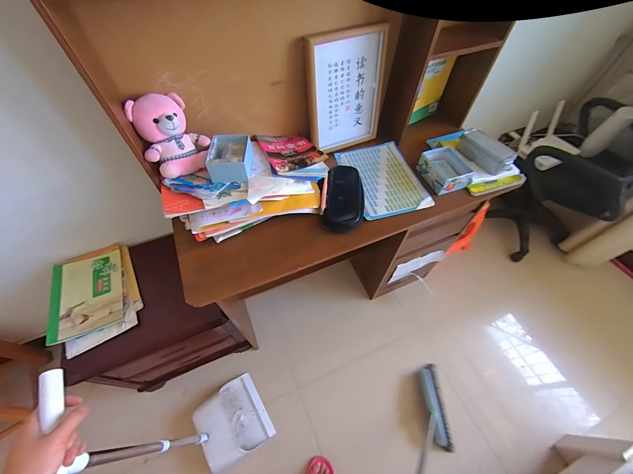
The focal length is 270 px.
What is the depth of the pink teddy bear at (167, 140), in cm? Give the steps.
Opposite edges: (150, 93), (187, 174)
Actual size ~ 21.0 cm
Size in pixels = sqrt((187 - 150)**2 + (174 - 93)**2) = 89 px
Distance = focal length * actual size / size in pixels = 270 * 21.0 / 89 = 63.7 cm
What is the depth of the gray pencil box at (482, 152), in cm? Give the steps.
Opposite edges: (460, 136), (509, 167)
Actual size ~ 17.5 cm
Size in pixels = sqrt((509 - 460)**2 + (167 - 136)**2) = 58 px
Distance = focal length * actual size / size in pixels = 270 * 17.5 / 58 = 81.5 cm
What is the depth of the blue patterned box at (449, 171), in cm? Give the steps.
Opposite edges: (427, 150), (460, 189)
Actual size ~ 15.2 cm
Size in pixels = sqrt((460 - 427)**2 + (189 - 150)**2) = 51 px
Distance = focal length * actual size / size in pixels = 270 * 15.2 / 51 = 80.5 cm
